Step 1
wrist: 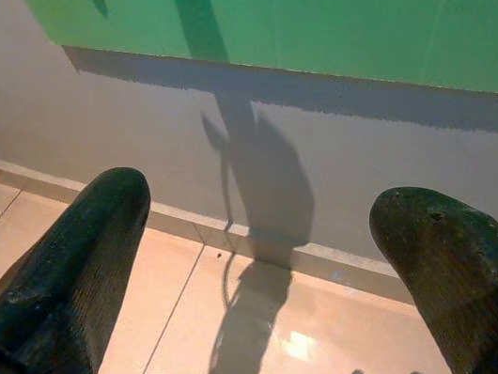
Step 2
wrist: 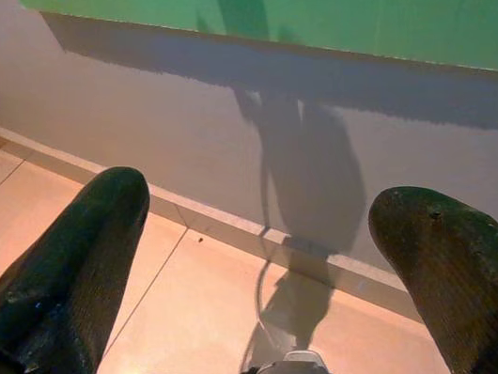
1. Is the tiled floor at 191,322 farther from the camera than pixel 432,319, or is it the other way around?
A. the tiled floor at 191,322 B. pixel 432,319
A.
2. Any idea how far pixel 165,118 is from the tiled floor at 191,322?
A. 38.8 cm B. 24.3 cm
A.
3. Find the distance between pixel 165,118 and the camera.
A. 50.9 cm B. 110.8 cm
A.
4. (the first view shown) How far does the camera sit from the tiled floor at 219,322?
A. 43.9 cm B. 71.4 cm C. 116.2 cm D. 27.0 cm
B.
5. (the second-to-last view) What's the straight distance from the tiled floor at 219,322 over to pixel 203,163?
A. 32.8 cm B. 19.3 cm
A.
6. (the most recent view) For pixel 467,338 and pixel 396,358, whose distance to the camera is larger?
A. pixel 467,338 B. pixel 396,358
B.
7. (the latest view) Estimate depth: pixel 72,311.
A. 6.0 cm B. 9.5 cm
A.
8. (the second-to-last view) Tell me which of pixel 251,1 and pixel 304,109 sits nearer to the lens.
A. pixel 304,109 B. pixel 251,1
B.
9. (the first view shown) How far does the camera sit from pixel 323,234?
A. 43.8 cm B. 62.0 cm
B.
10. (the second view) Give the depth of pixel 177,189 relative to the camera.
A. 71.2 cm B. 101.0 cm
A.
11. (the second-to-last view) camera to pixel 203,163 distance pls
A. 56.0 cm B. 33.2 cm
A.
